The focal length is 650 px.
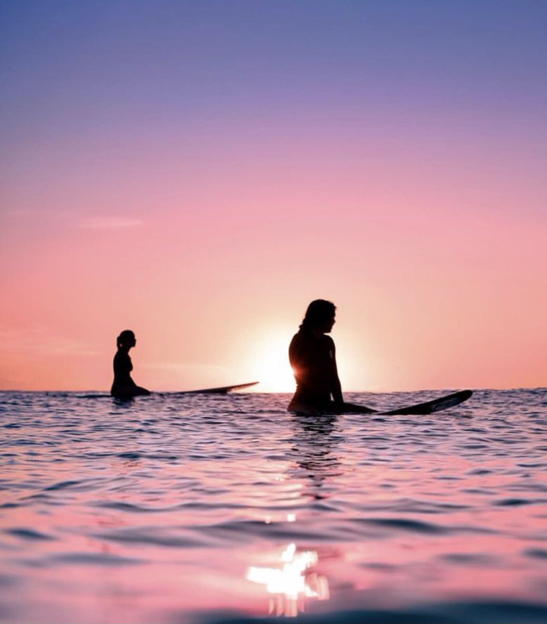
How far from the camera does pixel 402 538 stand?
10.1ft

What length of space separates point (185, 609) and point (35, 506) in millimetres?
2018

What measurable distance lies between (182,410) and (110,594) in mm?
12426

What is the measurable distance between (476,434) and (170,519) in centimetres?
589

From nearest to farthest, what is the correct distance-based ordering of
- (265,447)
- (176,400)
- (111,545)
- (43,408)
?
1. (111,545)
2. (265,447)
3. (43,408)
4. (176,400)

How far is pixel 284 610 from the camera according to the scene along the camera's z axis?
7.06 feet

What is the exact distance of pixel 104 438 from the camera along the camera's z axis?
801 centimetres

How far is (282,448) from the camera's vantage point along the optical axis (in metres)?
6.79

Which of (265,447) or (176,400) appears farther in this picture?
(176,400)

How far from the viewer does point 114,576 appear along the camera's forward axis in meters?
2.51

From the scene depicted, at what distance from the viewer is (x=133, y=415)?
12633mm

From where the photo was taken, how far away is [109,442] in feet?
24.6

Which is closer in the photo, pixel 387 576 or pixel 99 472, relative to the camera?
pixel 387 576

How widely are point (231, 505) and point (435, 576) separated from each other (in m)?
1.65

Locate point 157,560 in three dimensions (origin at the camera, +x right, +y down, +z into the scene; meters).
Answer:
(-0.49, 1.05, 2.73)

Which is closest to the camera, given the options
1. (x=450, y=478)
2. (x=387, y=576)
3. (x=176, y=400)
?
(x=387, y=576)

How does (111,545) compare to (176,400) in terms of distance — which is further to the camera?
(176,400)

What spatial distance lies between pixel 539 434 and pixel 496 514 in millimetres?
5492

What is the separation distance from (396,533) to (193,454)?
3581 mm

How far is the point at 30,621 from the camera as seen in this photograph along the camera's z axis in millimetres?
2084

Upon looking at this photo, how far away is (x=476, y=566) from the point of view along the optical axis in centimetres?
264

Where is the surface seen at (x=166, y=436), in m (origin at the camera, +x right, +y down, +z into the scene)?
(-1.38, 1.61, 8.34)

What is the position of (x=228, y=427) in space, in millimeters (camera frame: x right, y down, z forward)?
(-695, 1769, 9945)
